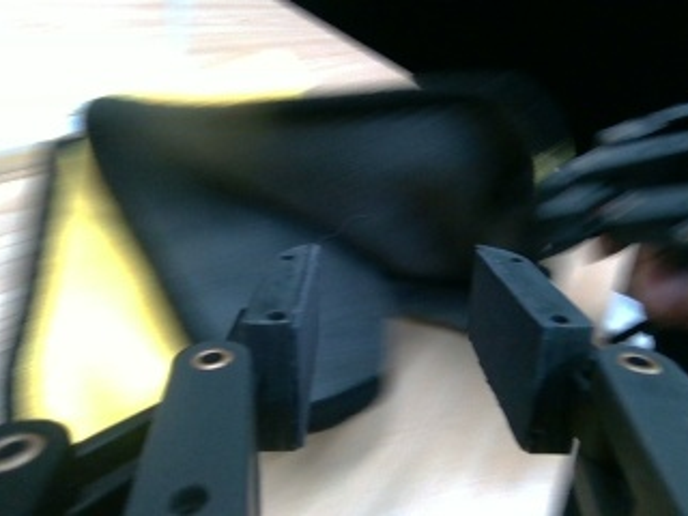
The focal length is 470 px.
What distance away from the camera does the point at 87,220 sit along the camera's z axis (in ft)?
0.710

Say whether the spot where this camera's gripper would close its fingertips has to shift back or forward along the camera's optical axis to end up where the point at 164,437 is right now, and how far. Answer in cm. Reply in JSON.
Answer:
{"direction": "back", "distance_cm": 6.1}

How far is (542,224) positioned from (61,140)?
234 mm

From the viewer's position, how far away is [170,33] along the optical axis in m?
0.404

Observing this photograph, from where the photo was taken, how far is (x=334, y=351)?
19.5 centimetres

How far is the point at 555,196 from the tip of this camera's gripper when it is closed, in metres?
0.104

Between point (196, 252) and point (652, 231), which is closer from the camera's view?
point (652, 231)

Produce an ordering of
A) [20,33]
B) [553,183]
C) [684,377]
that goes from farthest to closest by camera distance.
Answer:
[20,33]
[553,183]
[684,377]

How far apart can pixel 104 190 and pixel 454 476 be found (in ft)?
0.664

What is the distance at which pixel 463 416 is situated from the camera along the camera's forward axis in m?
0.205

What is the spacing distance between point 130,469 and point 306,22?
58.0cm

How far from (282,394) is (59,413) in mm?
115

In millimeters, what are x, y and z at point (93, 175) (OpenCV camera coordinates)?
(-123, -41, 230)

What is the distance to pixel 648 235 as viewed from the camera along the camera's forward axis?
173mm

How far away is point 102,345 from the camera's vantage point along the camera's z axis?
175 mm

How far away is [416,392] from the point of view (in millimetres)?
207

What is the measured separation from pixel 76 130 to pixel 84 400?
15.2 cm

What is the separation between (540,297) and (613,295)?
30.0cm

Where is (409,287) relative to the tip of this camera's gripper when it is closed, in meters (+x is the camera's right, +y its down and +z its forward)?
(0.022, 0.007, 0.122)

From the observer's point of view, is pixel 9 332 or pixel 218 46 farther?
pixel 218 46

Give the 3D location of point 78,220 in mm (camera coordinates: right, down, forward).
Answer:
(-122, -17, 215)

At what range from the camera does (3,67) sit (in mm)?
260

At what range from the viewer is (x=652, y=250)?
178 mm

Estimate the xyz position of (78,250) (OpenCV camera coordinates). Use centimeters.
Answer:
(-11.5, -0.3, 20.3)

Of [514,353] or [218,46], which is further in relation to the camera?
[218,46]

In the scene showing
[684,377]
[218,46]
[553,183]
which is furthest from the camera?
[218,46]

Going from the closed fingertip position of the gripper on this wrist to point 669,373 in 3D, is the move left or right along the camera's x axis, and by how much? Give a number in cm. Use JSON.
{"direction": "right", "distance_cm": 3.4}
